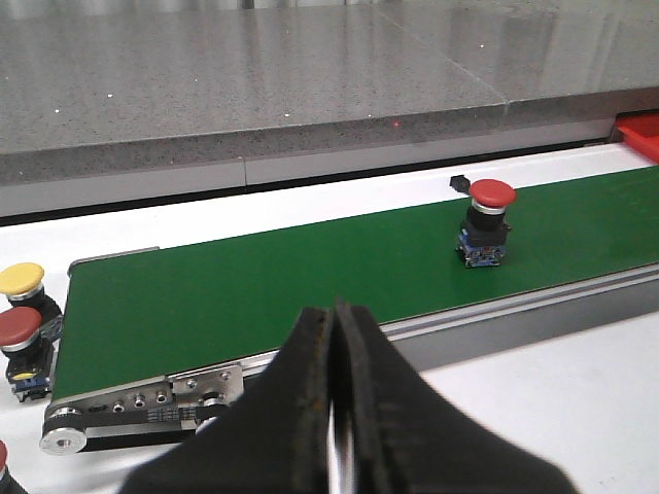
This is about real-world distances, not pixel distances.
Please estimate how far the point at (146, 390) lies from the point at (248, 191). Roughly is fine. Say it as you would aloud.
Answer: thirty-eight centimetres
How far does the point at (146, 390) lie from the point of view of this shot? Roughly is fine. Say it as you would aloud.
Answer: thirty-six centimetres
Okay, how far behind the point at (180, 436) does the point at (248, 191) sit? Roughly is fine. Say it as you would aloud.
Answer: thirty-two centimetres
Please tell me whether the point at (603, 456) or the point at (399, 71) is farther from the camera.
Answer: the point at (399, 71)
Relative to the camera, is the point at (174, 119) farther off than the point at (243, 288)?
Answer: yes
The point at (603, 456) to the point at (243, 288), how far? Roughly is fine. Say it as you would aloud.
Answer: thirty-one centimetres
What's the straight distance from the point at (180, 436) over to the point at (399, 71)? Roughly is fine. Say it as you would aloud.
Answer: sixty-three centimetres
